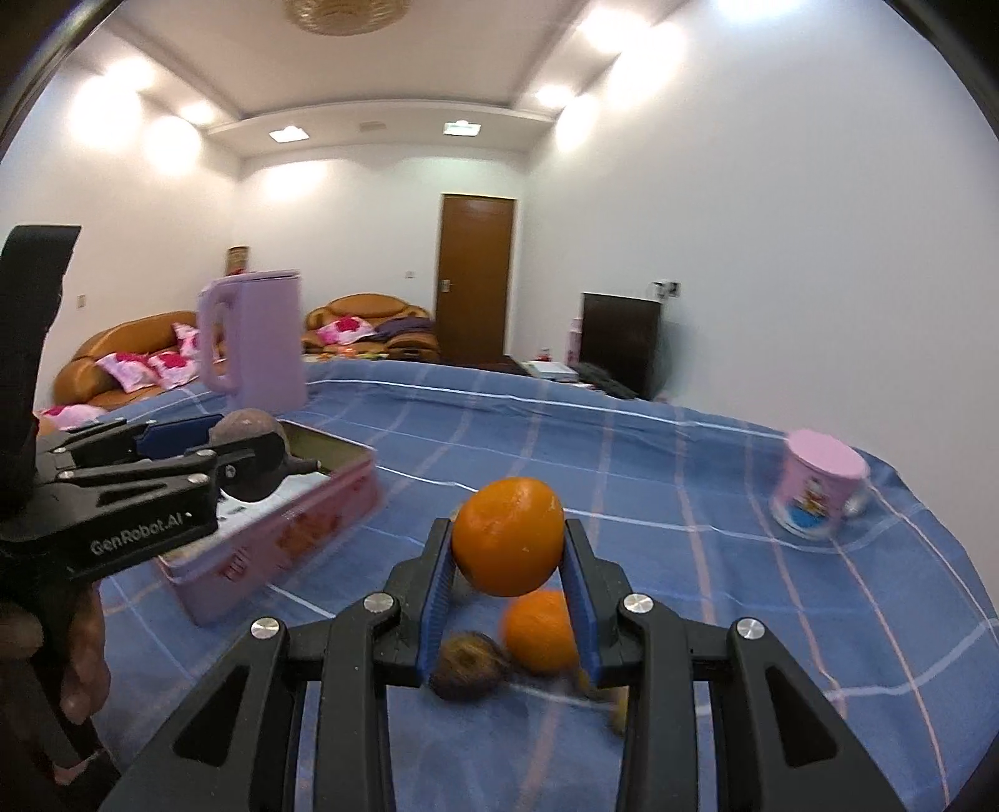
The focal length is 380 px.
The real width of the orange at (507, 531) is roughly 32 mm.
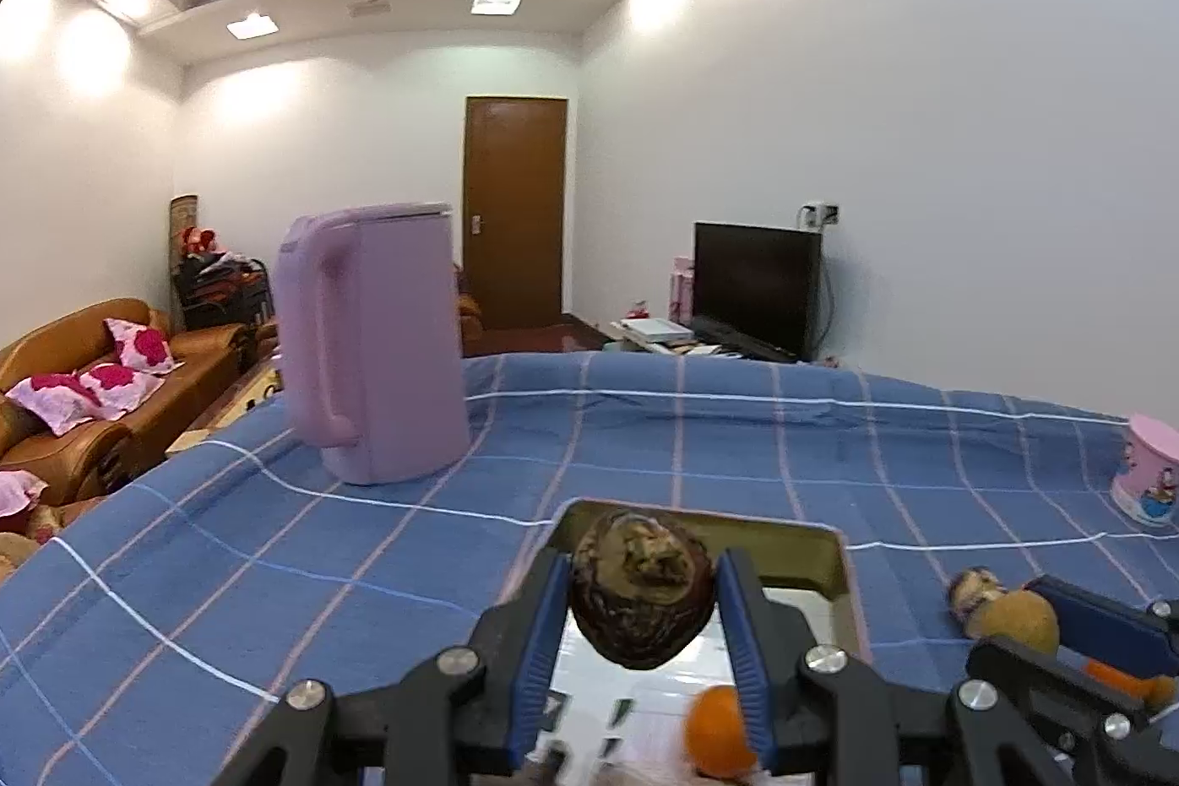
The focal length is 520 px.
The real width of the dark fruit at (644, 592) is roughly 36 mm.
